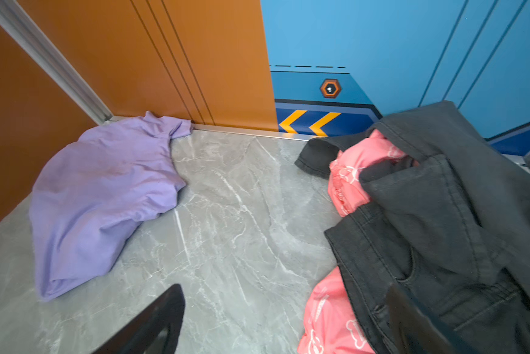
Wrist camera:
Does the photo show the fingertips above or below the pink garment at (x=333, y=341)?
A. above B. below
A
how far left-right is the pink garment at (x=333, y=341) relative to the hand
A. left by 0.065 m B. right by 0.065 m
B
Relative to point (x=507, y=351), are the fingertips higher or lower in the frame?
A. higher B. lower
A
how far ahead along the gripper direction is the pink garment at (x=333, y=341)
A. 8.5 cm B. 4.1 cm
A
